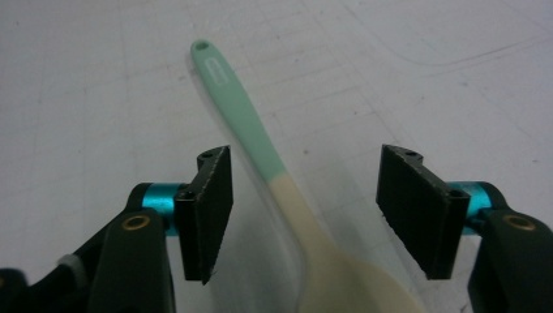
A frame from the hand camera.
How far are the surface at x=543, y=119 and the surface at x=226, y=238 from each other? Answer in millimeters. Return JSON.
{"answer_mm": 157}
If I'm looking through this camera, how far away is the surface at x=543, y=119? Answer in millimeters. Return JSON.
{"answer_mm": 135}
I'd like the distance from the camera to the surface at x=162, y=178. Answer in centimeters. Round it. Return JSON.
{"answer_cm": 13}
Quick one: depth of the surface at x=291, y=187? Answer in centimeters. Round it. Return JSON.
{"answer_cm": 12}
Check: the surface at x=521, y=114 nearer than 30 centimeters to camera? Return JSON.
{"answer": true}
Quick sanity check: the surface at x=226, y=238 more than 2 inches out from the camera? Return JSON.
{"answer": true}
